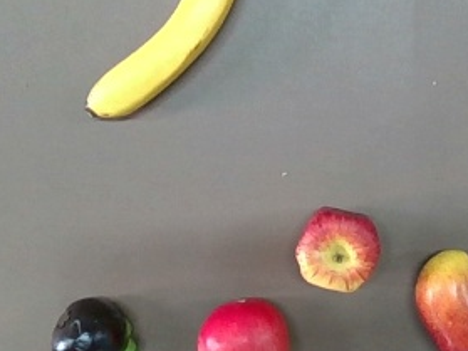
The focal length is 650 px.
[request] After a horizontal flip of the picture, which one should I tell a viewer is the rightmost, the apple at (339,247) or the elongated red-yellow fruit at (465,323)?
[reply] the apple
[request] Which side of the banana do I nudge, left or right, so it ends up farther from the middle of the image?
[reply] right
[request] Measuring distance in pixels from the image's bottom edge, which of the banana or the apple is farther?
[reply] the banana
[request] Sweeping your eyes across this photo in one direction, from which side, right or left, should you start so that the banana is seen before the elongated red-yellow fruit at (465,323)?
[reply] left
